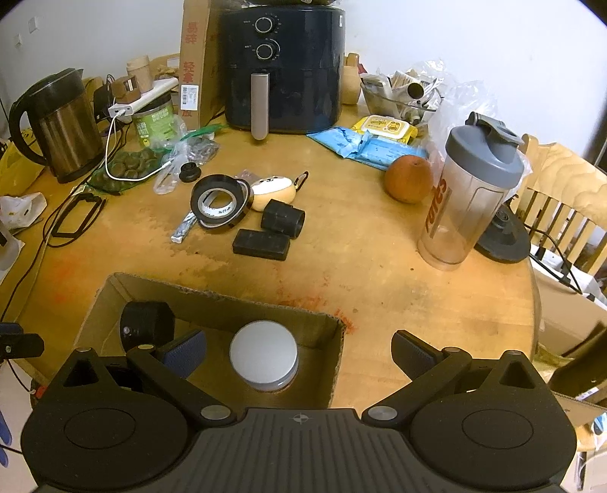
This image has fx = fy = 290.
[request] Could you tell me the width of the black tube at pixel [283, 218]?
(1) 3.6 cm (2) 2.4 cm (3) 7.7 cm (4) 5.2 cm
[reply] 4
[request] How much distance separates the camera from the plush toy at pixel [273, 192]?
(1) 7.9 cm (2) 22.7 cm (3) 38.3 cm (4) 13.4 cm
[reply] 3
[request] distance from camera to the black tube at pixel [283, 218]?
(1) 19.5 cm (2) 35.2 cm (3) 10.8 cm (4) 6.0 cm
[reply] 2
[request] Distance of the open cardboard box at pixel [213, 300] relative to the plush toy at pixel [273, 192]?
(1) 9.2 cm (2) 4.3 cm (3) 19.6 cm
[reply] 3
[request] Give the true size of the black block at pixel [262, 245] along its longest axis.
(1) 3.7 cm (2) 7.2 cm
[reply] 2
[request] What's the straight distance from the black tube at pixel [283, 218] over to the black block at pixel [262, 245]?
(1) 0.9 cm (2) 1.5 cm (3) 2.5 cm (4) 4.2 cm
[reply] 4
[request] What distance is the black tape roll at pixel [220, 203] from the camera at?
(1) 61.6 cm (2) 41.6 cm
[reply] 2
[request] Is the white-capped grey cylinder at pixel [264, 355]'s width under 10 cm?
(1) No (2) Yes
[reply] 2
